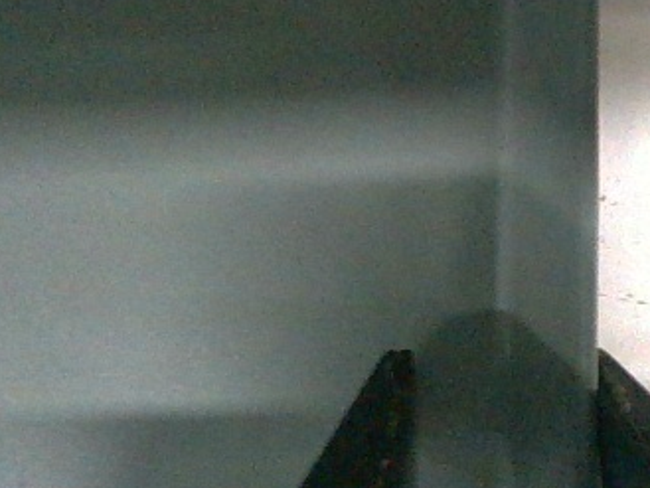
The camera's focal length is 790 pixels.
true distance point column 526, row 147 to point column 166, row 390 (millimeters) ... 58
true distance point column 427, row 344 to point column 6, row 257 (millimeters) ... 59
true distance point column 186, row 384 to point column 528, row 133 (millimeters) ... 56
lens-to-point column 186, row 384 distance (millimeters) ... 110
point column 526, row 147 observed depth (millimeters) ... 101
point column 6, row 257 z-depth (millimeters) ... 114
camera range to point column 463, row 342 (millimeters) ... 101
